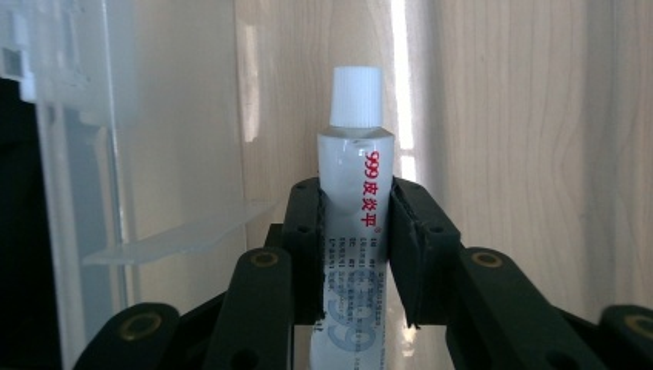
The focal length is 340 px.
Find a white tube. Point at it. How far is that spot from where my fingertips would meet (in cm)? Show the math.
Where the fingertips would meet: pixel (352, 204), depth ≈ 11.2 cm
White tube: pixel (354, 144), depth ≈ 8.8 cm
Forward = object depth - fingertip depth = 8.8 - 11.2 = -2.4 cm
Right of the fingertips ≈ -0.1 cm
Down from the fingertips ≈ -1.7 cm
Total distance = √(forward² + right² + down²) = √((-2.4)² + (-0.1)² + (-1.7)²) = 2.9 cm
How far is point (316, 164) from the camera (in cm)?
15.7
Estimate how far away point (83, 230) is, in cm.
16.1
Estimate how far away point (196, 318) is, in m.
0.065
